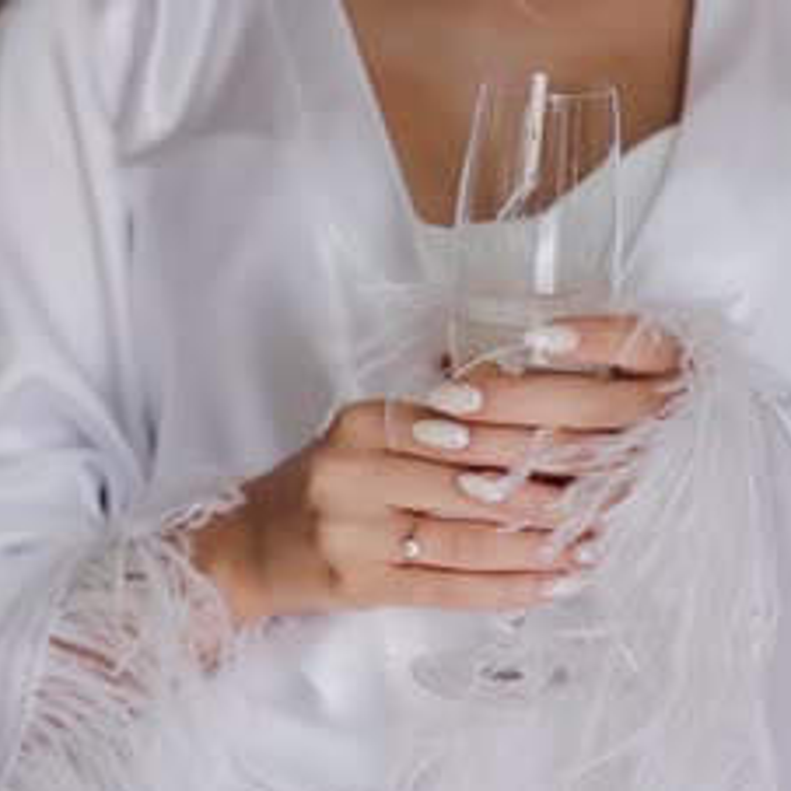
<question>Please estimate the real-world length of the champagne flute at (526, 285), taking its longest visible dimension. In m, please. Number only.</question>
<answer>0.21</answer>
